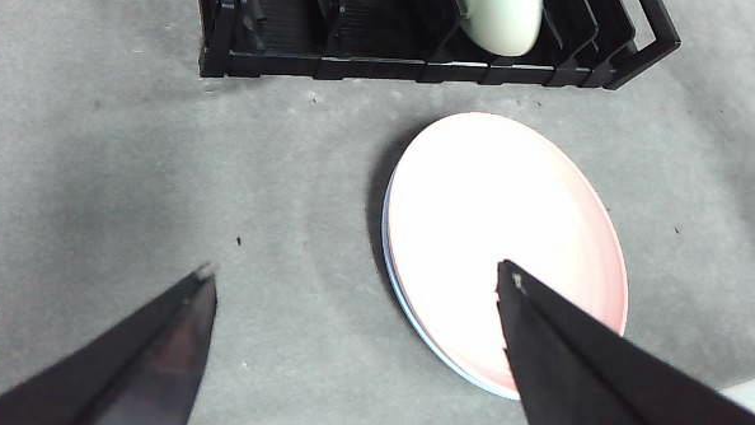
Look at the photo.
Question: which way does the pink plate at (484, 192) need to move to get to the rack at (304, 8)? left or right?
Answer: left

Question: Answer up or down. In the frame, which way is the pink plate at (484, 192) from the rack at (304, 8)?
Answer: down

